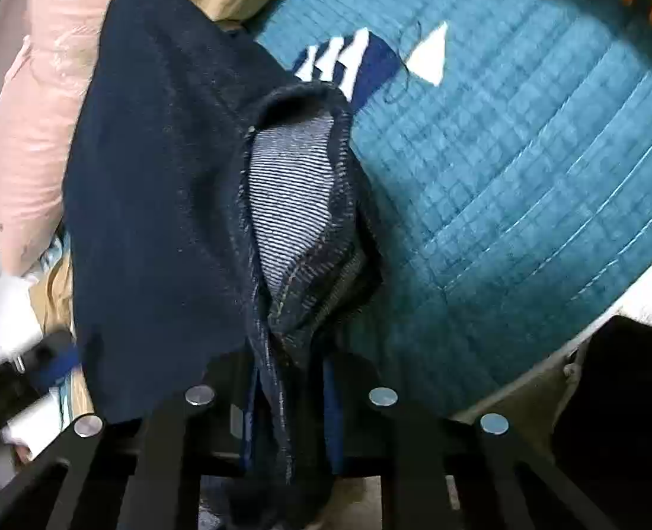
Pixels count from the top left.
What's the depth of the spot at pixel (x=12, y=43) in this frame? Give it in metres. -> Roughly 0.612 metres
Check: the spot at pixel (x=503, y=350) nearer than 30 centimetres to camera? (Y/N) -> Y
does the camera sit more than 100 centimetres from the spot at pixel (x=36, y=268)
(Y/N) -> N
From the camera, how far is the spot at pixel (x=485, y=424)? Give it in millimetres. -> Roughly 68 millimetres
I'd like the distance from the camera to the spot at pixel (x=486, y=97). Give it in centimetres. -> Roughly 13.5 centimetres
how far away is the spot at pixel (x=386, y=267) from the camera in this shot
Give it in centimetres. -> Roughly 15.9 centimetres
